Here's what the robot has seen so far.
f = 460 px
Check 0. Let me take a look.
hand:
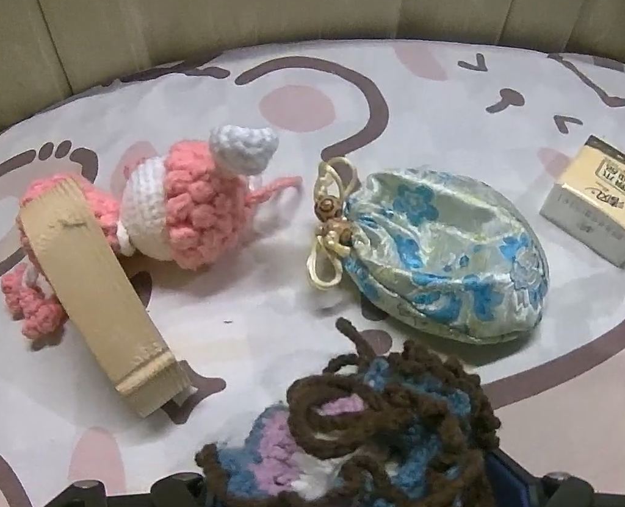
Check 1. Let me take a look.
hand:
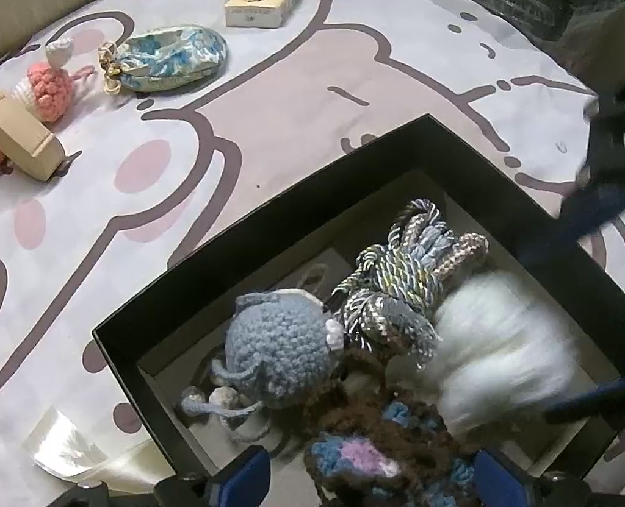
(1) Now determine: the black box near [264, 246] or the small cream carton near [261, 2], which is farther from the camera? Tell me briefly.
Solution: The small cream carton lies farther out.
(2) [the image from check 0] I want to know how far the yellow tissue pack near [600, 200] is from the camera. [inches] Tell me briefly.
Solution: Somewhere near 7.9 inches.
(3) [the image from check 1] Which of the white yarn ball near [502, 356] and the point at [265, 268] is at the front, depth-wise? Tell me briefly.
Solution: Pretty sure it's the white yarn ball near [502, 356].
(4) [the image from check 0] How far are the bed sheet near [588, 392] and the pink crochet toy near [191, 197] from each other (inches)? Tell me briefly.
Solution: About 7.2 inches.
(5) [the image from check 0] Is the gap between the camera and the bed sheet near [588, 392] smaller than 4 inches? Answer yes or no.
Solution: No.
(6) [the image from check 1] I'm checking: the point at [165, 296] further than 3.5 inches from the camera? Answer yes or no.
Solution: Yes.
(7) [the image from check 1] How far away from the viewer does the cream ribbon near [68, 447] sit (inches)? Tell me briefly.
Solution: 7.7 inches, roughly.
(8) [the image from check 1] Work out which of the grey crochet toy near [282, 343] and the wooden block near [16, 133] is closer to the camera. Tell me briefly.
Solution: The grey crochet toy sits closer.
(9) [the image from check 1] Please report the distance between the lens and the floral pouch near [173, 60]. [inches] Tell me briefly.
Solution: Close to 12.8 inches.
